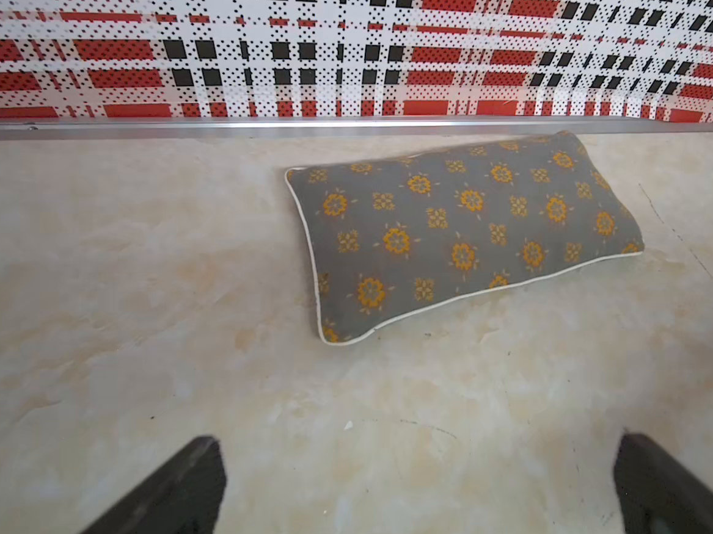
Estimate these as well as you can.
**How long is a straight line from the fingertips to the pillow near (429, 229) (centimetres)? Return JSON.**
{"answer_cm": 28.4}

